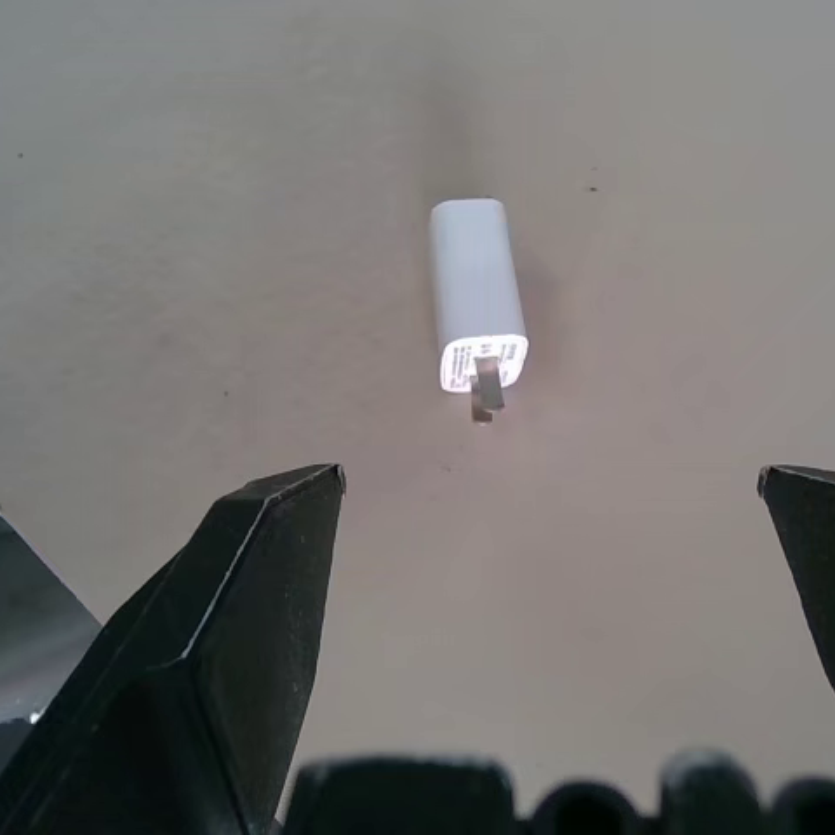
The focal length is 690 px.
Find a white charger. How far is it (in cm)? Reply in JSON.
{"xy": [482, 338], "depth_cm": 19.4}
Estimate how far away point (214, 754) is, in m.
0.061
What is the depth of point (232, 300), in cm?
22.5
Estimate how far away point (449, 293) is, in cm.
20.0
